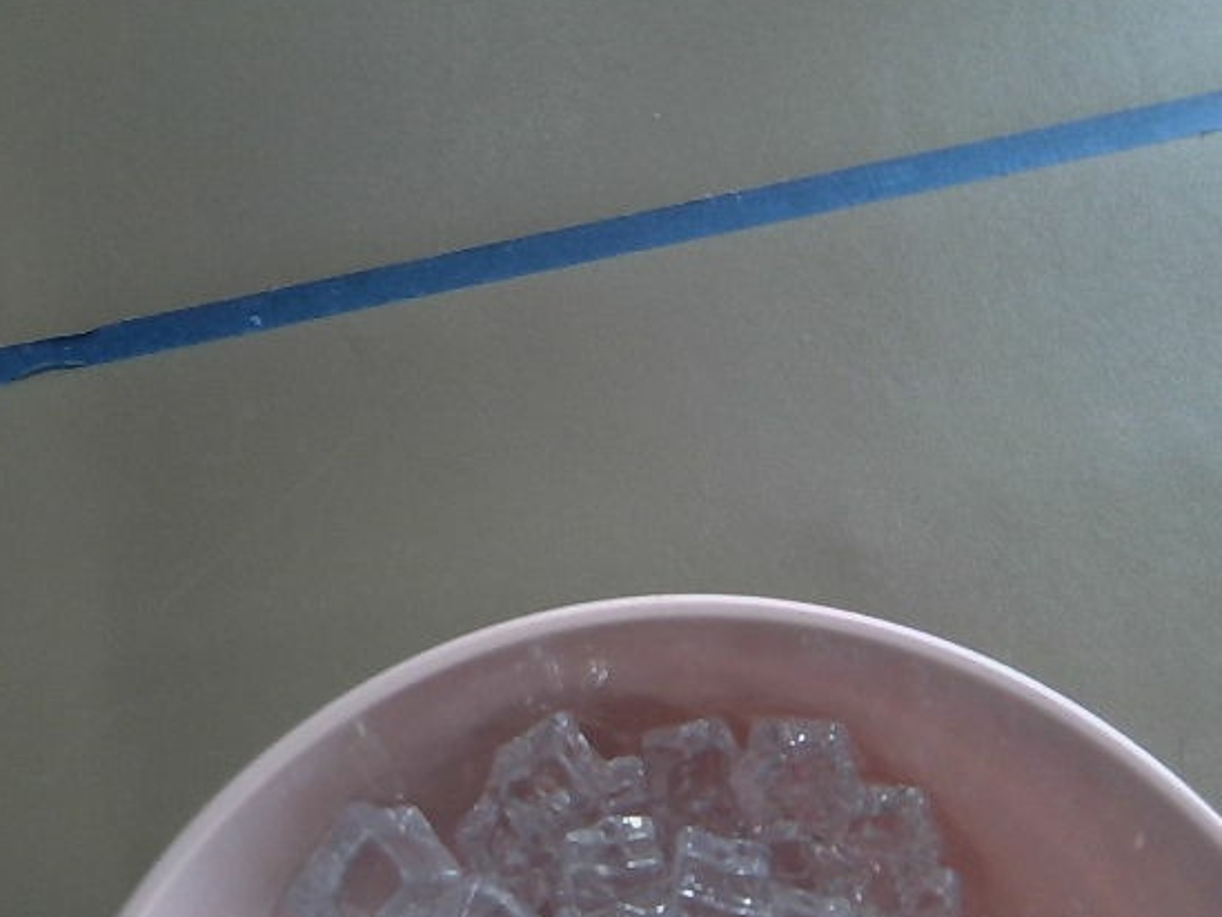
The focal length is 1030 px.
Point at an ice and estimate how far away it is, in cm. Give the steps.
Location: (720, 882)
Edge pixels: (671, 882), (767, 901)
Size in the image = √((767 − 671)² + (901 − 882)²) = 98 px
True size ≈ 1.9 cm
Distance from the camera = focal length × true size / size in the image = 1030 × 1.9 / 98 = 20.0 cm
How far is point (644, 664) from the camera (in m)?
0.18
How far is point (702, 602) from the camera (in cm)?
15.4
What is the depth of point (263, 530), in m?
0.26
